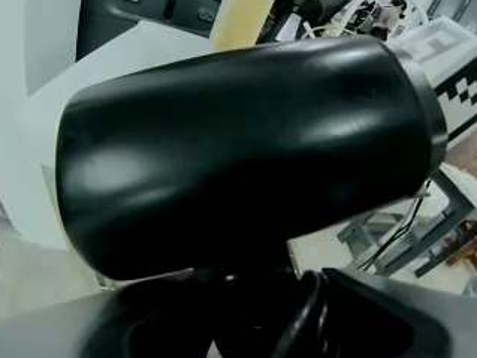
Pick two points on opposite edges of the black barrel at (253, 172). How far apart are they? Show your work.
Real span ≈ 6.4 cm
Endpoints: (223, 51), (271, 243)
Apparent span = √((271 − 223)² + (243 − 51)²) = 198 px
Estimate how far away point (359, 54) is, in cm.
6.8
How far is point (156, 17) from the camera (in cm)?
57.1
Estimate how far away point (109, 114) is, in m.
0.059
